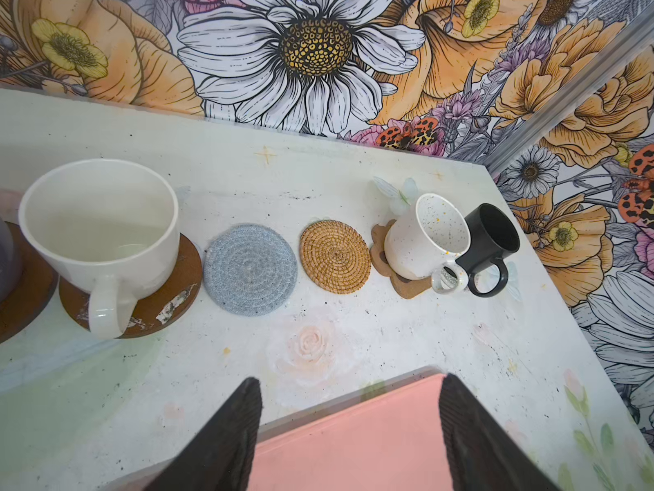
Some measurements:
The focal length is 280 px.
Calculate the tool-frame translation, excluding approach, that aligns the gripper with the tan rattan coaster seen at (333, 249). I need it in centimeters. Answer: The in-plane displacement from the gripper axis to the tan rattan coaster seen at (333, 249) amounts to 2.2 cm to the left and 10.1 cm down.
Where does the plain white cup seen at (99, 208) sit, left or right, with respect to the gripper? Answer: Left, as far as I can tell.
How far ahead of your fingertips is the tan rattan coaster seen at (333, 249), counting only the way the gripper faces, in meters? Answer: 0.277 m ahead.
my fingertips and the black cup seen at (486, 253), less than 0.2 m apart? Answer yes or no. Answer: no
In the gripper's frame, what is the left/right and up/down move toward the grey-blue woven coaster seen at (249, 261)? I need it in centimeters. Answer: The alignment correction needed for the grey-blue woven coaster seen at (249, 261) in the end effector's frame is 11.8 cm to the left and 8.2 cm down.
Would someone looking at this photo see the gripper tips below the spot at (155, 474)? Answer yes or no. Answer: No.
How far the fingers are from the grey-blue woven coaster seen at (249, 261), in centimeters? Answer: The grey-blue woven coaster seen at (249, 261) is 26.1 cm away.
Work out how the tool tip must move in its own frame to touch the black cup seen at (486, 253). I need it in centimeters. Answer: In the gripper frame, the offset from the fingertips to the black cup seen at (486, 253) is 20.2 cm to the right, 11.4 cm down and 28.8 cm forward.
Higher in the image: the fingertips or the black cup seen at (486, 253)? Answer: In the image, the black cup seen at (486, 253) appears higher than the fingertips.
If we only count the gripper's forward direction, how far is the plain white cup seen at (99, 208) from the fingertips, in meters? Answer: 0.151 m more.
